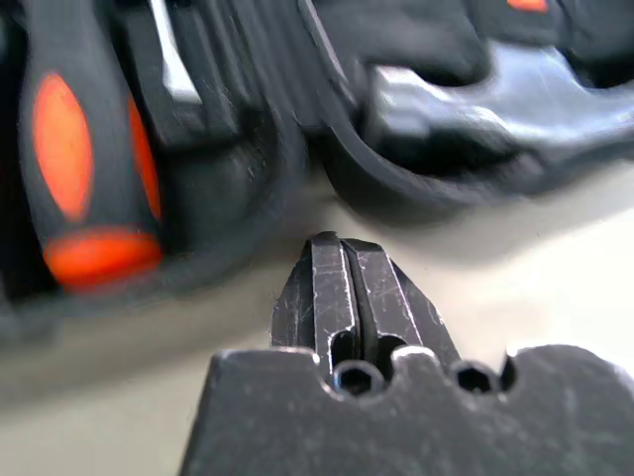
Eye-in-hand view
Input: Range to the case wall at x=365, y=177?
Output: Roughly 9.7 centimetres.
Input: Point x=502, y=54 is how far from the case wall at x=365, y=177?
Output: Approximately 5.3 centimetres.
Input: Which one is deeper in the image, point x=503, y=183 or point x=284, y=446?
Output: That's point x=503, y=183.
